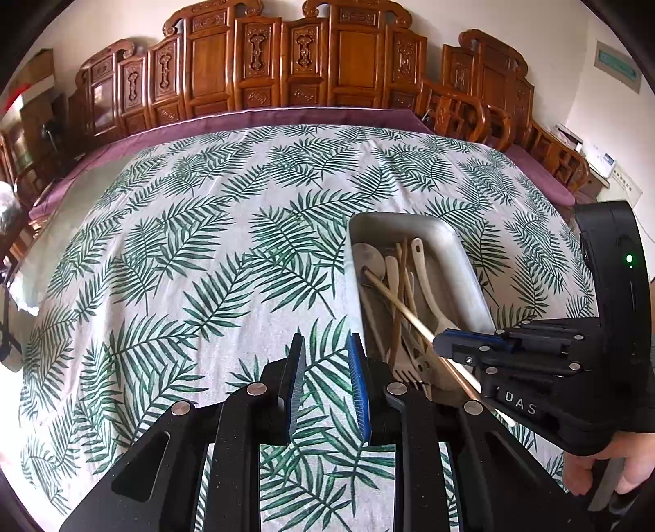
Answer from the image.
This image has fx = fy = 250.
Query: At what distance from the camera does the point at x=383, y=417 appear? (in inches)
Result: 2.8 in.
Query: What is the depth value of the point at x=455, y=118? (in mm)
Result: 727 mm.
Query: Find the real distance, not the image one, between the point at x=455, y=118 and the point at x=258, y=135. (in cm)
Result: 74.9 cm or so.
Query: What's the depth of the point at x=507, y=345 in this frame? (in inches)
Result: Around 5.3 in.
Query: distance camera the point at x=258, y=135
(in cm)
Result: 48.4 cm from the camera.
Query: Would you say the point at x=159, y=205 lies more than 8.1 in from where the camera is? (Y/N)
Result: Y.
